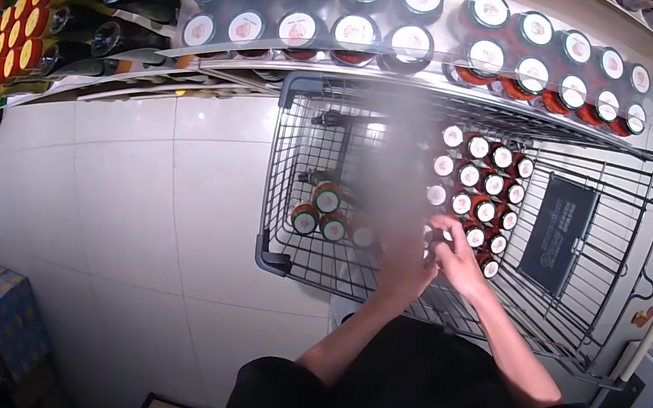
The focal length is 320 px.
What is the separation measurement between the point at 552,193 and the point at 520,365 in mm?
489

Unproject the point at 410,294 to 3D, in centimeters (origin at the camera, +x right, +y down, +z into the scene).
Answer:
(11.8, 12.8, 43.1)

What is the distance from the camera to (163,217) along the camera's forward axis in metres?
1.550

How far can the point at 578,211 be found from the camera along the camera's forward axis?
55.7 centimetres

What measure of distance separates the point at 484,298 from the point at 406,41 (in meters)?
0.362

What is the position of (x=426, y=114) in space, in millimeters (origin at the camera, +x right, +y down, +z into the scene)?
(255, -241, 803)

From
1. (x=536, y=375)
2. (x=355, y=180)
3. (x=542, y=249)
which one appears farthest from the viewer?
(x=355, y=180)

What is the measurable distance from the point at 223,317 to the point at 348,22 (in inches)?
66.56

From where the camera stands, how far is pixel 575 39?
324 millimetres

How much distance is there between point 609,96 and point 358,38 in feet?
1.261

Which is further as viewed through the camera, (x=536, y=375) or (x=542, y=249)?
(x=542, y=249)

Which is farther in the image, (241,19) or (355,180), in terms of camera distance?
(355,180)

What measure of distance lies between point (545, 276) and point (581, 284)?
0.356 ft

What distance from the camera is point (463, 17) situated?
37.6cm

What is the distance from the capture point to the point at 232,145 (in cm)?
142.7

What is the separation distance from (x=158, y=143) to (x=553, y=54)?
5.334 ft

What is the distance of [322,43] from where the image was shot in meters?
0.376

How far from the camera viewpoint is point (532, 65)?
348 millimetres

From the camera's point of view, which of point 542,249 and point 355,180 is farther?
point 355,180

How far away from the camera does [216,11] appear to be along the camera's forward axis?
1.256 ft

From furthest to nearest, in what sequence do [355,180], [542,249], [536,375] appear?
[355,180] > [542,249] > [536,375]

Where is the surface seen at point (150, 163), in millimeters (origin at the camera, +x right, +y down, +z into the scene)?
(-931, -230, 1499)

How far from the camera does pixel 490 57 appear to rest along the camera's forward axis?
0.355 m
